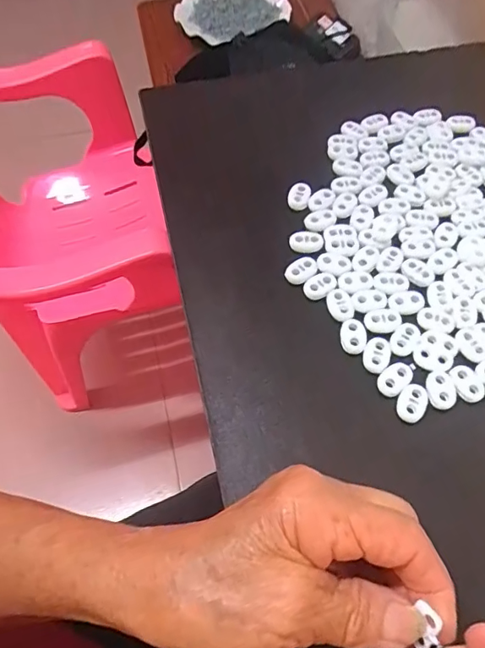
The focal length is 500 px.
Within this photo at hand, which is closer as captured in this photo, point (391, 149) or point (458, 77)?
point (391, 149)

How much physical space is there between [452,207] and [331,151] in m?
0.097

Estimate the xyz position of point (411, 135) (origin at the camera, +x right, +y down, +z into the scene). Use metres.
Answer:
(0.132, -0.146, 0.386)

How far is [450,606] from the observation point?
180 mm

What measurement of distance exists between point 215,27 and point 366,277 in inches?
27.72

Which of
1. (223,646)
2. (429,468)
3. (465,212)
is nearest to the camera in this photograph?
(223,646)

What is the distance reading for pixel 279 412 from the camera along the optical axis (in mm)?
287

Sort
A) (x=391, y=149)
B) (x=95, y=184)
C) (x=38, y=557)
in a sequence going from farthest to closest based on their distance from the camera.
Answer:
(x=95, y=184), (x=391, y=149), (x=38, y=557)

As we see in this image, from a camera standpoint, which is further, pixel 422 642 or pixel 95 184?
pixel 95 184

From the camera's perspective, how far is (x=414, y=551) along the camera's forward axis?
0.176 meters

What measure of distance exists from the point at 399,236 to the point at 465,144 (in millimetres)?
111

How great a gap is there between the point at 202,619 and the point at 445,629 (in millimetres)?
90

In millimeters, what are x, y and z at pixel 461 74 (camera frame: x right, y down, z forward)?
(217, -245, 490)

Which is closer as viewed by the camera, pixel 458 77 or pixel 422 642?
pixel 422 642

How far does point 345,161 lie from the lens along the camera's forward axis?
36.9 centimetres

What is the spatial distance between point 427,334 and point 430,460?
0.076 m

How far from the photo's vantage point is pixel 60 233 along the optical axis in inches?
39.92

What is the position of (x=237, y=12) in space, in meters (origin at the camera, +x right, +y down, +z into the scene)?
(-0.008, -0.512, 0.833)

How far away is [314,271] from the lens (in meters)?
0.319

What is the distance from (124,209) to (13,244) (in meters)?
0.232

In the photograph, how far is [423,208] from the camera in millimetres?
345

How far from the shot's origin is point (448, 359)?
286 mm

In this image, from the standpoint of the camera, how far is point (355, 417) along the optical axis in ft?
0.913
